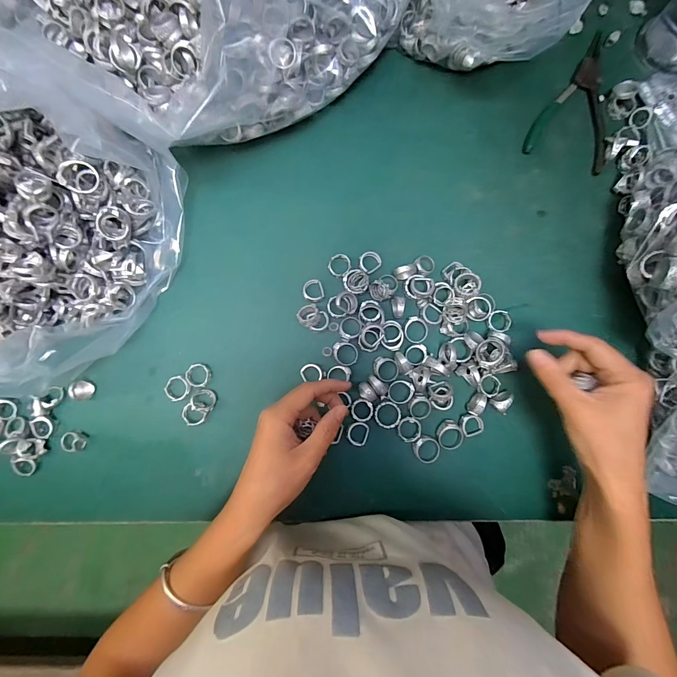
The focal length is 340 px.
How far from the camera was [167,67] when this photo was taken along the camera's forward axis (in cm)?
32.3

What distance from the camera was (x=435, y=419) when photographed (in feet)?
1.17

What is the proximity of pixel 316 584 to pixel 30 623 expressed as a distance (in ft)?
4.37

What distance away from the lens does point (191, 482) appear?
346 millimetres

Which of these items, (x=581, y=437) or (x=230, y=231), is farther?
(x=230, y=231)

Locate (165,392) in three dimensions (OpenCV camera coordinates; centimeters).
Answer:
(-17.6, 5.5, 34.7)

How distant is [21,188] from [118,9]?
197mm

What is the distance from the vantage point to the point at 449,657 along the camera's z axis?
0.18 m

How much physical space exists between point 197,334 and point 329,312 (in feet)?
0.48

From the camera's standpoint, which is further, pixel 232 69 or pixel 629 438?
pixel 232 69

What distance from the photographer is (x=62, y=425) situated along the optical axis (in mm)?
349

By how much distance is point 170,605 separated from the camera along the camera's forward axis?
0.27 meters

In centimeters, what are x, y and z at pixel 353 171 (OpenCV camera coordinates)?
(1.7, -19.0, 39.2)

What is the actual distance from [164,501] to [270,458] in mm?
164

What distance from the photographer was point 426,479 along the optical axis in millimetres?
361

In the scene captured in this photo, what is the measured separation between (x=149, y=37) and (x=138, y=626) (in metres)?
0.51

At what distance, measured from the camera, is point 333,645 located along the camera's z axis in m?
0.18

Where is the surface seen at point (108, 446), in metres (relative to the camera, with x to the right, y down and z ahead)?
(-0.236, 0.111, 0.350)

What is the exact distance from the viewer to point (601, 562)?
27.4cm

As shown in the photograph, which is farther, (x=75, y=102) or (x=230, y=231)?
(x=230, y=231)

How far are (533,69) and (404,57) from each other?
143 millimetres

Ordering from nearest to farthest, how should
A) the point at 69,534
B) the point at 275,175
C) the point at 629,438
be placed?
the point at 629,438, the point at 275,175, the point at 69,534

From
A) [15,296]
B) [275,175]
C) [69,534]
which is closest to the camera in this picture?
[15,296]
